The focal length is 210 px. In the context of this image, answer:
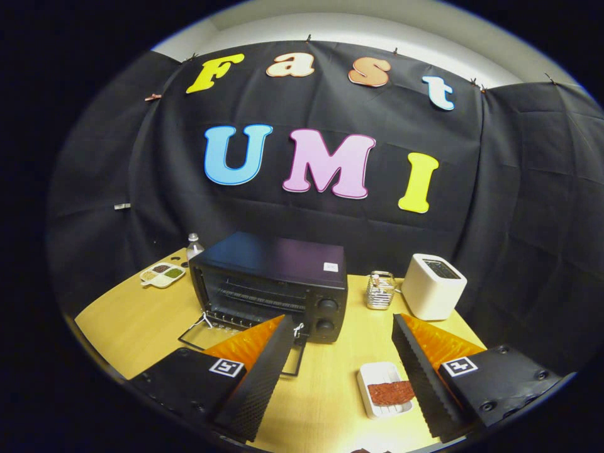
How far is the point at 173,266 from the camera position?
2.146 feet

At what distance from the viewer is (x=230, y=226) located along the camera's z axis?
89.5 cm

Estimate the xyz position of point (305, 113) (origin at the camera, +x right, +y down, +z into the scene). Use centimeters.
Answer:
(-1.1, -56.3, 77.6)

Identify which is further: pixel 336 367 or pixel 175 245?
pixel 175 245

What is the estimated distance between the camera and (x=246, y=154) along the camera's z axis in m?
0.83

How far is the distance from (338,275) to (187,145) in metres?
0.95

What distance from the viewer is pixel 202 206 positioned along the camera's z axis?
87.3 centimetres

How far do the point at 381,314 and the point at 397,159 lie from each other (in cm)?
72.3

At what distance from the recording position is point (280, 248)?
19.68 inches

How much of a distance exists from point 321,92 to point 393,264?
0.99m

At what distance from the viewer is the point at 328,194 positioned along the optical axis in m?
0.85

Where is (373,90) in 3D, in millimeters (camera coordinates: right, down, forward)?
(287, -743, 721)

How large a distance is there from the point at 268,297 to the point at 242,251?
6.05 inches

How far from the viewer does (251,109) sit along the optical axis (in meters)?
0.77

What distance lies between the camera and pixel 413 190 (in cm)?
81.9

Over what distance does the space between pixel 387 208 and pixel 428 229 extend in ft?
0.82

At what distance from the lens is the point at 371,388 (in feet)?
0.71

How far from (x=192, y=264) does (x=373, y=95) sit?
101.0 cm

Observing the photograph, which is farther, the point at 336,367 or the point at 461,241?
the point at 461,241

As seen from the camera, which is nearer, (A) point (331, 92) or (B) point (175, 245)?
(A) point (331, 92)

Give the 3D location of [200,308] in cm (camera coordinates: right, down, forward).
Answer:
(-29.3, 24.8, 47.8)
